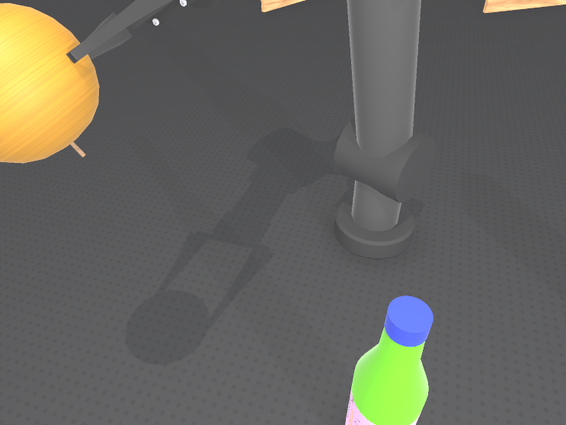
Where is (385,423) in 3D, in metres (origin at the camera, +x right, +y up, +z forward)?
(0.082, -0.169, 0.340)

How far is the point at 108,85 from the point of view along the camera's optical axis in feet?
3.651

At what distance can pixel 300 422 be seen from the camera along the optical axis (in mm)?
461

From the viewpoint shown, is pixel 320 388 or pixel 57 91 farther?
pixel 320 388

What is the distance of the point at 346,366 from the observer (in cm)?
50.8

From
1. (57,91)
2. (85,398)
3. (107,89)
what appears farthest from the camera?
(107,89)

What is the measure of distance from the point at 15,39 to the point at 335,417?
445 millimetres

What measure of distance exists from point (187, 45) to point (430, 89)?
0.741 meters

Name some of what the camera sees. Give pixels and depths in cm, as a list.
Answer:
- bottle (391, 378): 31.7 cm

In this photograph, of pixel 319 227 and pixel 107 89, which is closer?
pixel 319 227

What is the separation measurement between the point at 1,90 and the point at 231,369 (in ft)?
1.338

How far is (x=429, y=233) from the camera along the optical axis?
2.207ft

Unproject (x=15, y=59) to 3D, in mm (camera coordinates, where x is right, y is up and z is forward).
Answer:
(-119, 68, 188)

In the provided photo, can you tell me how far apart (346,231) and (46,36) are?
492 millimetres

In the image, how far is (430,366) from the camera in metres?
0.506

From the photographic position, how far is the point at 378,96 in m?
0.468

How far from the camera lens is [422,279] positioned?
60.4 cm

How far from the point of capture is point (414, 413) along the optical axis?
0.331 meters
